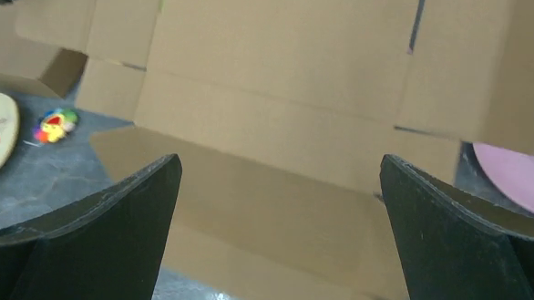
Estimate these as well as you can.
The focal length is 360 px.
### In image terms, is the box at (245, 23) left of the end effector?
yes

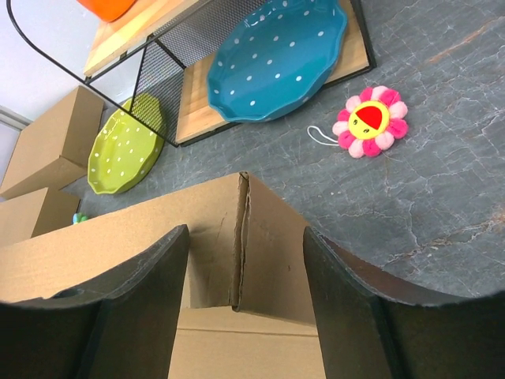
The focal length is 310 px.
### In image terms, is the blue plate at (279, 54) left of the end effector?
no

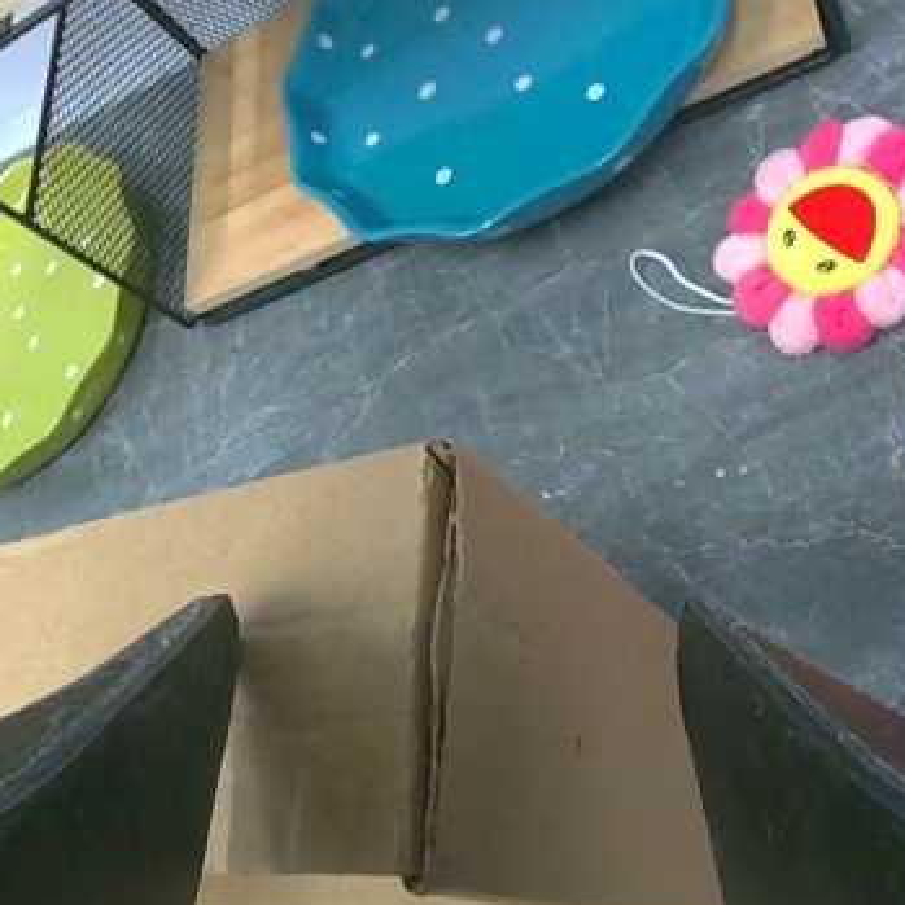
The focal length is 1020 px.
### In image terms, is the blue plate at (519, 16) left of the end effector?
no

